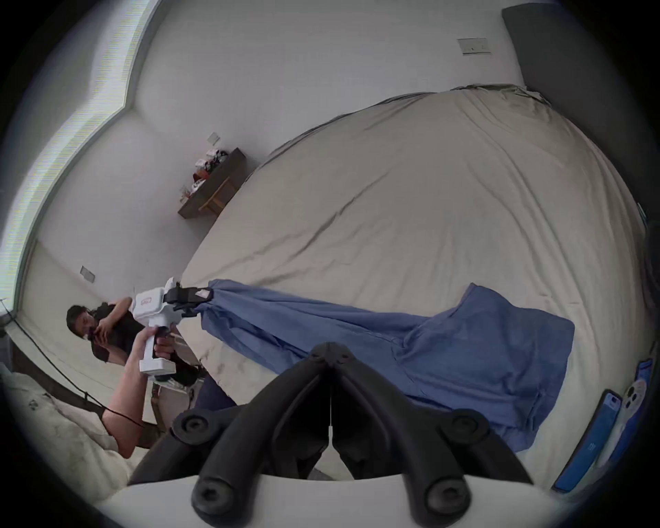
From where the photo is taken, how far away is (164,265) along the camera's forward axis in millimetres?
1774

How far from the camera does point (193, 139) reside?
1492mm

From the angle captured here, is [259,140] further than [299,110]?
Yes

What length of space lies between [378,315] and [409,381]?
104 mm

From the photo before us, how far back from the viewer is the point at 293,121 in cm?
119.5

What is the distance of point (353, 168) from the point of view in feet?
1.904

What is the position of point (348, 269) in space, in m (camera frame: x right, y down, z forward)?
(0.035, 0.009, 0.375)

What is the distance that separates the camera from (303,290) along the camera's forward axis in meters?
0.404

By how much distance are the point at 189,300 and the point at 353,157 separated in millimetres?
669

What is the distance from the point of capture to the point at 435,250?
0.299 m

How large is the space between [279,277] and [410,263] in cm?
30.6

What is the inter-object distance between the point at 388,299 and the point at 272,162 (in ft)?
4.248

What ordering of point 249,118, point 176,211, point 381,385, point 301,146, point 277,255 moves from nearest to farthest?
point 381,385 < point 277,255 < point 301,146 < point 249,118 < point 176,211

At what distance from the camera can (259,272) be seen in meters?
0.534

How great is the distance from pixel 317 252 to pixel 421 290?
24.8 centimetres

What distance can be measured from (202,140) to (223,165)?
1.820 feet

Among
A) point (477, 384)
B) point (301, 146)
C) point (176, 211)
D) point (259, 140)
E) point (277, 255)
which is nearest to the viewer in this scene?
point (477, 384)

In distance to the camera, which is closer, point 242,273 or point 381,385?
point 381,385

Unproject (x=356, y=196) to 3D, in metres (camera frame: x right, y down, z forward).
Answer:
(0.069, -0.178, 0.487)

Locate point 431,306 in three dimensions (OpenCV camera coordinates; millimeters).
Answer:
(149, 62, 257)

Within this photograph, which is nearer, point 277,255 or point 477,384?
point 477,384

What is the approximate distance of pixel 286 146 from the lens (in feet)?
4.295

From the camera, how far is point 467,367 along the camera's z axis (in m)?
0.182
